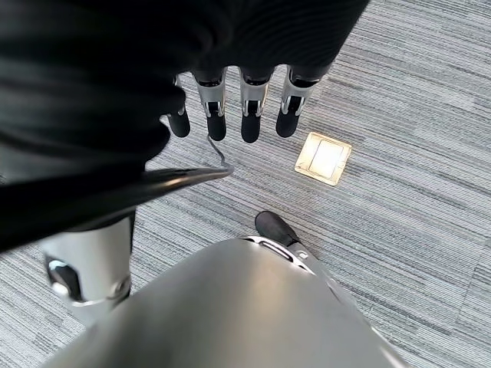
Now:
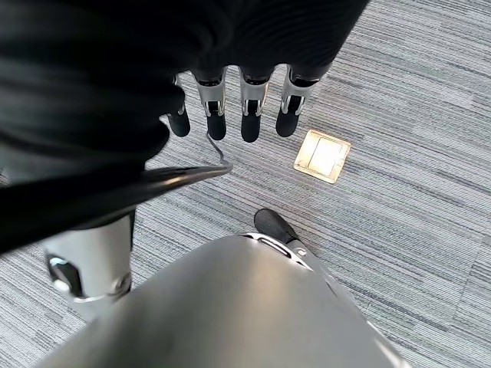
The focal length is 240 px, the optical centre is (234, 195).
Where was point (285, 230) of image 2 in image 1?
[286, 232]
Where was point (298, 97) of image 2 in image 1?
[298, 98]
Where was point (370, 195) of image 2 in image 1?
[371, 198]
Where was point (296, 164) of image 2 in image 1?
[297, 166]
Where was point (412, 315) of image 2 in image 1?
[414, 319]
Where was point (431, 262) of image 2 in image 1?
[433, 265]
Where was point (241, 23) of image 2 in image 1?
on the gripper
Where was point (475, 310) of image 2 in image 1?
[478, 313]
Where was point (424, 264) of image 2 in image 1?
[427, 267]
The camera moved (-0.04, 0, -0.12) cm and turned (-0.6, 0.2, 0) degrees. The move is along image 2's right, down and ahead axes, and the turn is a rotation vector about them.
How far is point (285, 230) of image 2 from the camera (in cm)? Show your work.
Match in image 1: (286, 232)
Lens distortion: small
With the camera's turn undone = (286, 232) rotated by (0.6, -0.2, 0) degrees = (285, 229)
Shift in y = 229 − 230 = -1 px, too small to triangulate
Depth by eye ≈ 52.9 cm
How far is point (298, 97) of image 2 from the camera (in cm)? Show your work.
Match in image 1: (298, 98)
Lens distortion: small
With the camera's turn undone = (298, 98) rotated by (0.6, -0.2, 0) degrees = (297, 95)
Shift in y = 95 − 97 = -2 px, too small to triangulate
Depth by eye ≈ 15.4 cm
